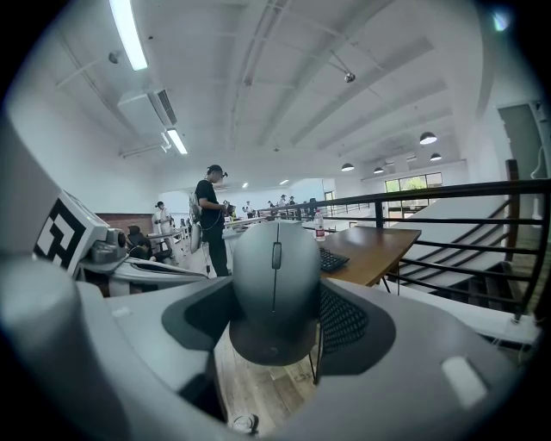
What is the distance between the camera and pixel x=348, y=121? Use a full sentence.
From the lens, pixel x=348, y=121 is about 3.428 m away.
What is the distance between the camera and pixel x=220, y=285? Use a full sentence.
From the lens, pixel x=220, y=285 is about 0.073 m away.
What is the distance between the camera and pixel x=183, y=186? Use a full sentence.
From the lens, pixel x=183, y=186 is about 4.111 m away.
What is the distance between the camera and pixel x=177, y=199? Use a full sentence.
From the lens, pixel x=177, y=199 is about 4.276 m away.
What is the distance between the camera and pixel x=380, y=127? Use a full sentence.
From the lens, pixel x=380, y=127 is about 3.400 m away.
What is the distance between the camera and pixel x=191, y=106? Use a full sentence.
From the lens, pixel x=191, y=106 is about 2.098 m away.
